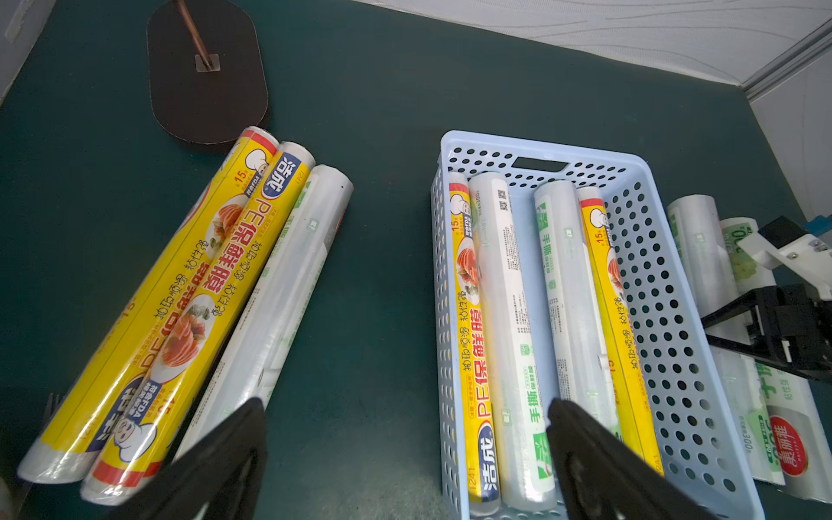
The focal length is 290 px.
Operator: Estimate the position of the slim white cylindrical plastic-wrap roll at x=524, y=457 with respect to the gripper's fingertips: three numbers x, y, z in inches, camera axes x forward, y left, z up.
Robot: (5.9, -3.8, -4.4)
